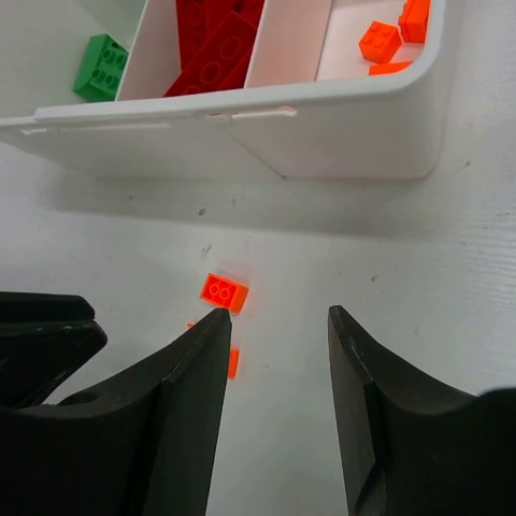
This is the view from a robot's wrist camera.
Which way is the green lego at (103, 63) from the gripper, left or right?
(1) left
(2) right
(1)
Suppose you drive the end effector forward by 0.1 m. Would you still come up short of the green lego at (103, 63)?
(1) No
(2) Yes
(2)
how far do the fingers have to go forward to get to the small orange plastic brick at (381, 42)
(1) 0.09 m
(2) 0.15 m
(3) 0.06 m
(2)
By how much, and which way, is the small orange plastic brick at (381, 42) off to the side of the gripper?
(1) 0.05 m to the right
(2) 0.05 m to the left
(1)
